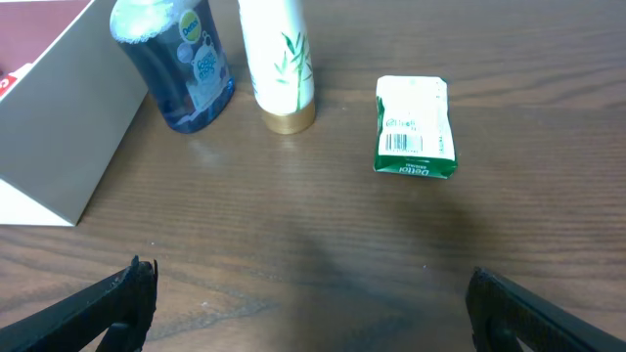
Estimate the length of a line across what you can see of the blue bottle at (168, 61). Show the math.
True size: about 6.9 cm
Opposite edges: (139, 71), (220, 45)
Size in the image = sqrt((220 - 139)^2 + (71 - 45)^2) = 85 px
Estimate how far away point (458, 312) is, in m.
0.183
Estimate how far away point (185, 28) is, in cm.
22.7
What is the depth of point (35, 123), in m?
0.201
